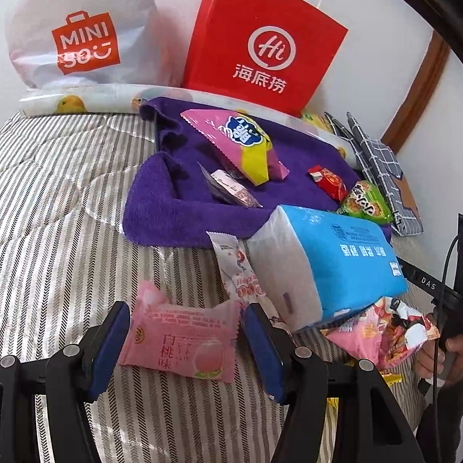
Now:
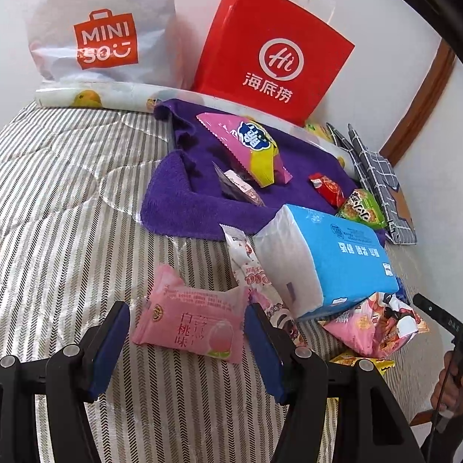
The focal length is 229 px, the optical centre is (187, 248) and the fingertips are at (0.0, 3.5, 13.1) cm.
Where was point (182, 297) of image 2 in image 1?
[164, 317]
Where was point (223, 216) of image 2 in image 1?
[211, 223]
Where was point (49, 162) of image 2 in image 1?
[32, 174]
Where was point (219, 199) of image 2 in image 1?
[205, 204]
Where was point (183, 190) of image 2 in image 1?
[165, 197]
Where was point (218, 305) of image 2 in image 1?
[204, 323]
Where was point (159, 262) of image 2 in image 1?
[144, 277]
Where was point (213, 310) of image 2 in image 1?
[199, 330]
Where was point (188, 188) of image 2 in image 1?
[172, 193]
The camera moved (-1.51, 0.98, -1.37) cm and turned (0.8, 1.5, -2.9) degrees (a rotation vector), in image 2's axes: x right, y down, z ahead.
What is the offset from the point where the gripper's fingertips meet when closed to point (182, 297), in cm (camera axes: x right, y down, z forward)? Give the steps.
In image 1: (164, 317)
Lens distortion: small
With the camera's turn undone = (164, 317) rotated by (-0.8, -1.5, 2.9) degrees = (154, 319)
Disparity in x = 154 − 182 = -28 px
Pixels from centre = 154 − 187 = -33 px
Depth = (focal length × move right − pixels from centre × move ahead) ÷ disparity = (229 × (-1.51) − (-33) × (-1.37)) ÷ (-28) = (-345.79 − 45.21) ÷ (-28) = -391 ÷ (-28) = 14.0 cm
Right of the camera = (x − centre x) × depth ÷ focal length = (182 − 187) × 14.0 ÷ 229 = -0.3 cm
Down from the camera = (y − centre y) × depth ÷ focal length = (297 − 248) × 14.0 ÷ 229 = 3.0 cm
From the fingertips = (right, down, depth) − fingertips = (-0.3, 3.0, 14.0) − (0.0, 3.5, 13.1) = (-0.3, -0.5, 0.9) cm
Would closing now pinch that exact spot? maybe
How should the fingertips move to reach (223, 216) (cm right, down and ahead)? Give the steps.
In image 1: (211, 223)
Lens distortion: small
With the camera's turn undone = (211, 223) rotated by (-0.8, -1.5, 2.9) degrees = (206, 227)
Disparity in x = 206 − 223 = -17 px
Pixels from centre = 206 − 187 = 19 px
Depth = (focal length × move right − pixels from centre × move ahead) ÷ disparity = (229 × (-1.51) − 19 × (-1.37)) ÷ (-17) = (-345.79 − (-26.03)) ÷ (-17) = -319.76 ÷ (-17) = 18.8 cm
Right of the camera = (x − centre x) × depth ÷ focal length = (223 − 187) × 18.8 ÷ 229 = 3.0 cm
Down from the camera = (y − centre y) × depth ÷ focal length = (216 − 248) × 18.8 ÷ 229 = -2.6 cm
From the fingertips = (right, down, depth) − fingertips = (3.0, -2.6, 18.8) − (0.0, 3.5, 13.1) = (3.0, -6.1, 5.7) cm
Would closing now pinch that exact spot? no
